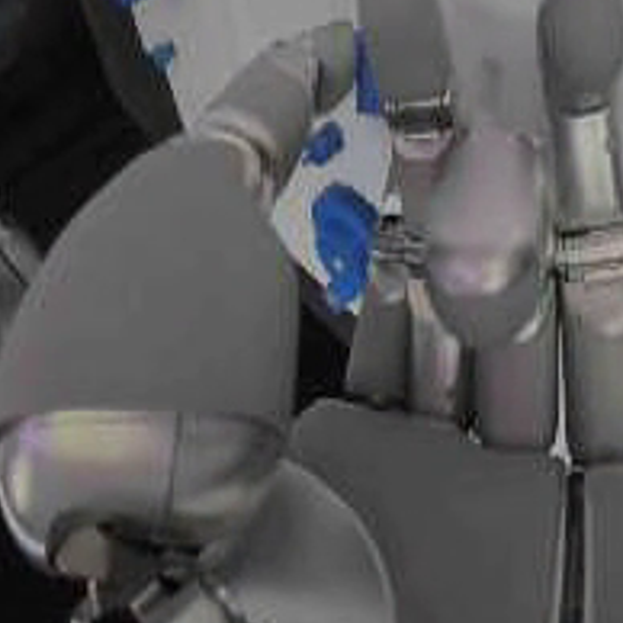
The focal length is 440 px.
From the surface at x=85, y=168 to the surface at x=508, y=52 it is 121.0 cm.
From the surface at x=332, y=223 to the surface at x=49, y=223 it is 104.8 cm.
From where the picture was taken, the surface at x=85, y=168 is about 107.9 cm away.
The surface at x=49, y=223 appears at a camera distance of 101.0 cm.
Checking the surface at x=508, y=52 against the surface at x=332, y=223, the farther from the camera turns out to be the surface at x=332, y=223.
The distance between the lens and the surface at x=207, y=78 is 25.7 cm.
